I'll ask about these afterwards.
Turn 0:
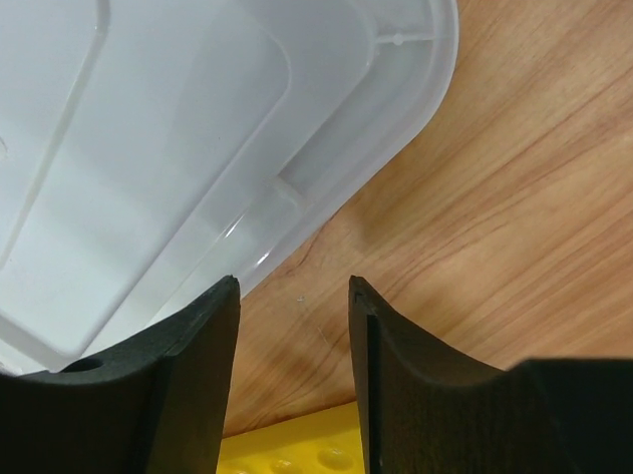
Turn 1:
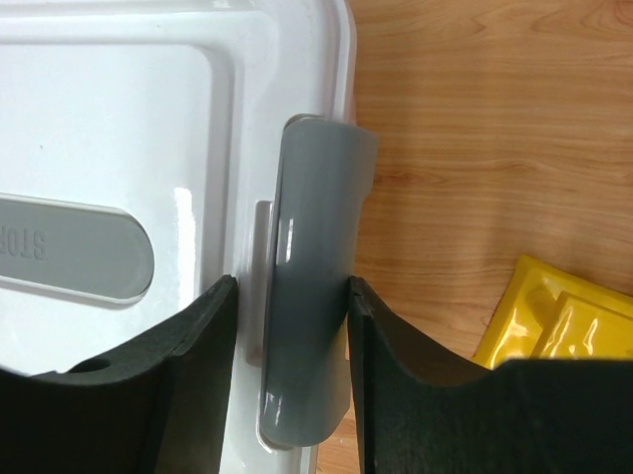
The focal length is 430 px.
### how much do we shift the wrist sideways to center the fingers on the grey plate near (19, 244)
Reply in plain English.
Looks like 10.7 cm to the left.

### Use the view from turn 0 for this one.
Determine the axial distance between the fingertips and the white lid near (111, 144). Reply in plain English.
4.2 cm.

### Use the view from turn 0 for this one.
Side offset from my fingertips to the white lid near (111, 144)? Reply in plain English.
That's 6.6 cm to the left.

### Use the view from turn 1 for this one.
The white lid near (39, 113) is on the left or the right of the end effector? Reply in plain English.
Confirmed: left.

